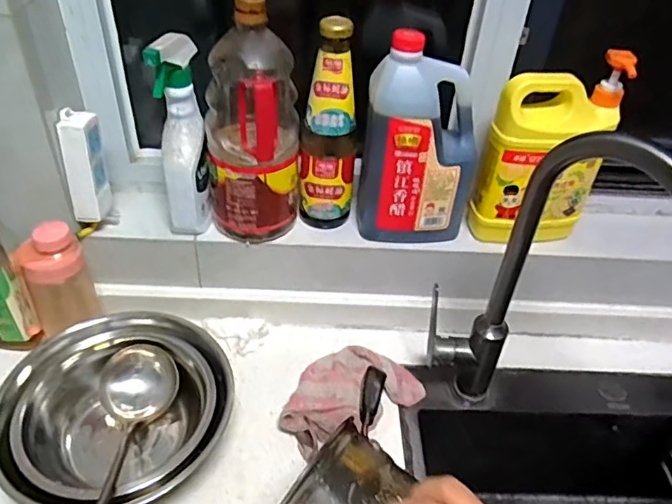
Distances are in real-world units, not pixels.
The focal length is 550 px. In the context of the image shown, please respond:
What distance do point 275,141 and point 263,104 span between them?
53 mm

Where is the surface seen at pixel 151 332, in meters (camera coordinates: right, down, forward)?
(-0.219, 0.095, 0.656)

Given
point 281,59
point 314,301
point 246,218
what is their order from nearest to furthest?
point 281,59, point 246,218, point 314,301

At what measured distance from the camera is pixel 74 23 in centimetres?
64.3

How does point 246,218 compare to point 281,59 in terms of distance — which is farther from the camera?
point 246,218

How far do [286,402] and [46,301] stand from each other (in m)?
0.312

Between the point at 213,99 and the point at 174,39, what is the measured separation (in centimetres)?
7.7

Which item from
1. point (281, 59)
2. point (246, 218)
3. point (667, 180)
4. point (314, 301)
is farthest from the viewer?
point (314, 301)

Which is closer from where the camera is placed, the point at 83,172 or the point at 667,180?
the point at 667,180

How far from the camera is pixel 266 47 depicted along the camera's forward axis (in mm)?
592

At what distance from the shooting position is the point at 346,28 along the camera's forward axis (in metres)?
0.604

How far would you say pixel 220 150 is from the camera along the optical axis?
0.647 metres

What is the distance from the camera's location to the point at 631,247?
0.811 metres

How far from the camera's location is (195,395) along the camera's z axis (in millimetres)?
663

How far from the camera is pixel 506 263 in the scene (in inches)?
23.51

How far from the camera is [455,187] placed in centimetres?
68.6

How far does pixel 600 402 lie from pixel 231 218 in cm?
53.9

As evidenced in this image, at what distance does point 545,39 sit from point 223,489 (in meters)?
0.669

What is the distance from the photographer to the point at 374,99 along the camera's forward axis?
633mm

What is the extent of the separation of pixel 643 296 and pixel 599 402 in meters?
0.183

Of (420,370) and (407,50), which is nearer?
(407,50)

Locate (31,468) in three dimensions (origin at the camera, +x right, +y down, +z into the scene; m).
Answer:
(-0.301, 0.213, 0.548)

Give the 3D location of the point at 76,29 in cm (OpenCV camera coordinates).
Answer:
(-30.7, -26.3, 64.7)
